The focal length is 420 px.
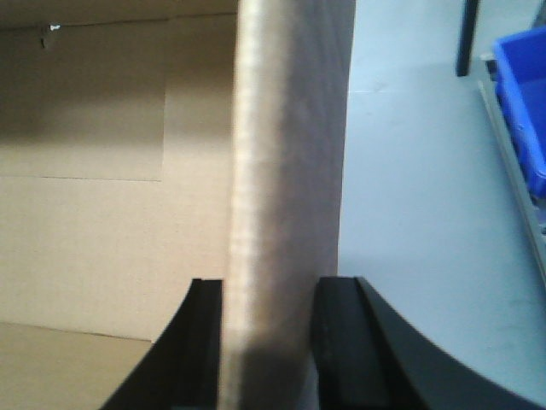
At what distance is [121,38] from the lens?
0.345m

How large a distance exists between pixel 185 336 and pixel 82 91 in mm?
320

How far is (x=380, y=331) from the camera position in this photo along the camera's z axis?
0.083 metres

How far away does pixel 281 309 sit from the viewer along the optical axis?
8.4 centimetres

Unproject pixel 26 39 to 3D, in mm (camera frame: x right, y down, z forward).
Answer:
(-215, -129, 372)

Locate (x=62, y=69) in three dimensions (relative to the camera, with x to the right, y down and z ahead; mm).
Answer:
(-177, -99, 360)

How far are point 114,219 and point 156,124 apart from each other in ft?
0.269

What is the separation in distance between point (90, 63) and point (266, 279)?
0.332 m

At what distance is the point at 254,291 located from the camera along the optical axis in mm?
79

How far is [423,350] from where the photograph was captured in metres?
0.076

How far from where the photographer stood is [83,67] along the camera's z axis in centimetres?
35.3

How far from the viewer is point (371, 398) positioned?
69mm

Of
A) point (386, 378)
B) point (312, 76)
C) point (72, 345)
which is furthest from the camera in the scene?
point (72, 345)

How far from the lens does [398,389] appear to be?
0.069 meters

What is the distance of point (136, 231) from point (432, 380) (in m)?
0.296

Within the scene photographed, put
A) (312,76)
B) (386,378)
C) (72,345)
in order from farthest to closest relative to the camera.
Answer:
(72,345), (312,76), (386,378)

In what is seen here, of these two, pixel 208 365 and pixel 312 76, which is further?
pixel 312 76

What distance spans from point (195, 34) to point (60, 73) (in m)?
0.126

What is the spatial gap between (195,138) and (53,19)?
161 mm

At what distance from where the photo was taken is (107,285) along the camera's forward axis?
1.095ft

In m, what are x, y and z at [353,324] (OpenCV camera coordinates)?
(0.017, 0.028, 0.089)

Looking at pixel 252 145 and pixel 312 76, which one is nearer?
pixel 252 145
